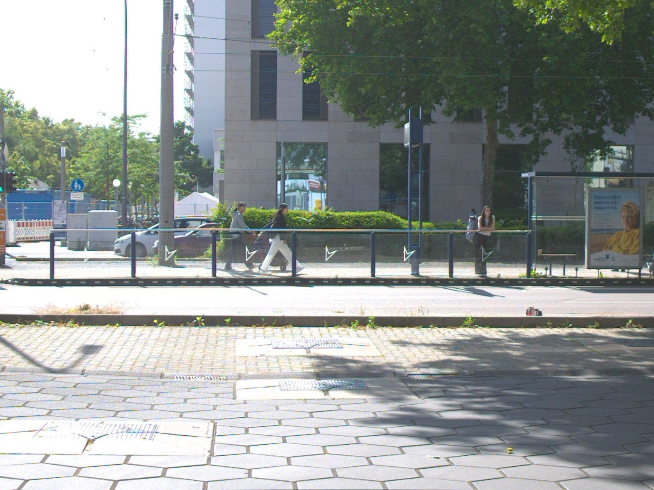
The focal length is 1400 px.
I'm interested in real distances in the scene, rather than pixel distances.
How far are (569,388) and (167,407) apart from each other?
3.74 m

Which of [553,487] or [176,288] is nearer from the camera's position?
[553,487]

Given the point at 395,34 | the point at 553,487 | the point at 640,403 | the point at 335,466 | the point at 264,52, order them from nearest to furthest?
1. the point at 553,487
2. the point at 335,466
3. the point at 640,403
4. the point at 395,34
5. the point at 264,52

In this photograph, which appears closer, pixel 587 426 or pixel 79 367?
pixel 587 426

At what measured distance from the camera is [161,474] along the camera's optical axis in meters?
8.25

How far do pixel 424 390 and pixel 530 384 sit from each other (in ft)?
3.80

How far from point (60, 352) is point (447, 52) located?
135ft

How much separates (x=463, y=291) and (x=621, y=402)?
17.9 m

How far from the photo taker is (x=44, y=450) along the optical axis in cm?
891

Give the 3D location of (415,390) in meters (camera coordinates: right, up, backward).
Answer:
(0.80, -1.31, -12.68)

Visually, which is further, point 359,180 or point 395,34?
point 359,180

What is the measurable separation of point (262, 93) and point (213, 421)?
2282 inches

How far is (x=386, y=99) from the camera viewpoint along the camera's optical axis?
191 feet

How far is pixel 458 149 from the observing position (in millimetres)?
68114

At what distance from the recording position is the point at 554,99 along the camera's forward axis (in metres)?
57.6

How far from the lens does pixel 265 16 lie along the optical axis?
6781cm

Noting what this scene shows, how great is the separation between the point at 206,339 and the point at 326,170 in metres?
52.1

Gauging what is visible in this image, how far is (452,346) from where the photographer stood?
1589cm

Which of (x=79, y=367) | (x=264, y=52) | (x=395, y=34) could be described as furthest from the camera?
(x=264, y=52)

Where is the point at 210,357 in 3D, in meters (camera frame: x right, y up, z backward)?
(-1.23, -1.18, -14.88)

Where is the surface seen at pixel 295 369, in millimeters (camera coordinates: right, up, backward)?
(-313, -1242, -14071)

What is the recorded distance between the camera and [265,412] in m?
11.1

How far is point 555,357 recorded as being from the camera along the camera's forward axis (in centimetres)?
1498
